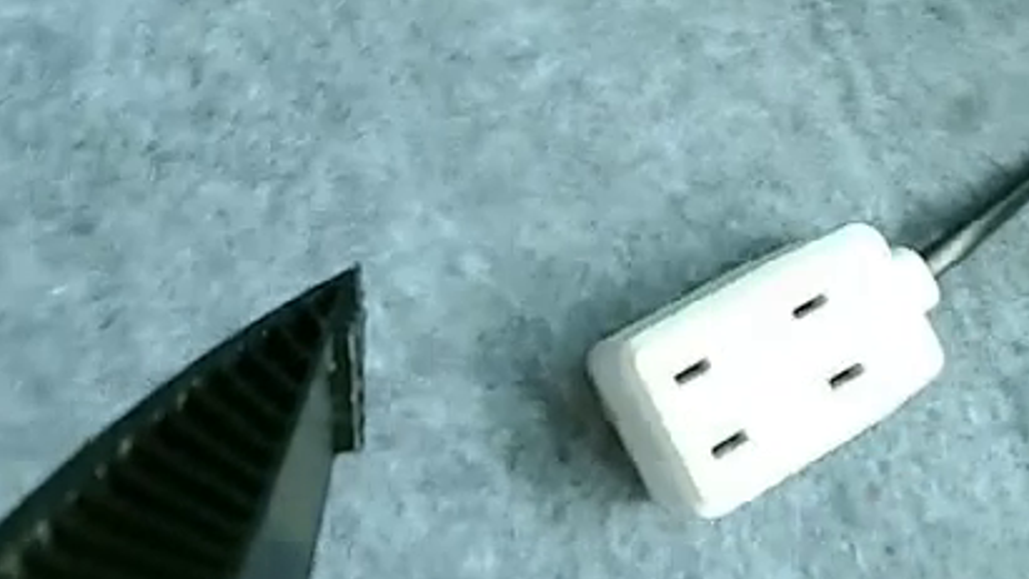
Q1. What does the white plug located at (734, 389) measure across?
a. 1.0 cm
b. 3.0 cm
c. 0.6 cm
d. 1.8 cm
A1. b

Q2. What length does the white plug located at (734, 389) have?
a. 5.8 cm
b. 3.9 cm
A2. a

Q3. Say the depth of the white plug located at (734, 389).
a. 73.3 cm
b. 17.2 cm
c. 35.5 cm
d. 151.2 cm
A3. b

